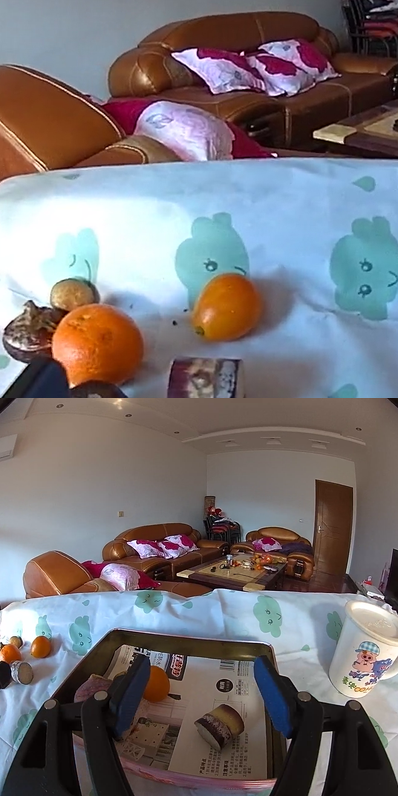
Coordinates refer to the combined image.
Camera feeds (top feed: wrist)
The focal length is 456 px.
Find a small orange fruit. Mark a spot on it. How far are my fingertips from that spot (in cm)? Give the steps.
Where the fingertips would meet: pixel (254, 348), depth ≈ 13.1 cm
Small orange fruit: pixel (228, 307), depth ≈ 23.6 cm
Ahead = object depth − fingertip depth = 23.6 − 13.1 = 10.5 cm
Right of the fingertips ≈ -1.4 cm
Down from the fingertips ≈ 0.6 cm
Distance = √(ahead² + right² + down²) = √(10.5² + (-1.4)² + 0.6²) = 10.6 cm
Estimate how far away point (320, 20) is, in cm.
388.3
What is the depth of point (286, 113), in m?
2.265
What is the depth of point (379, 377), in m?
0.210
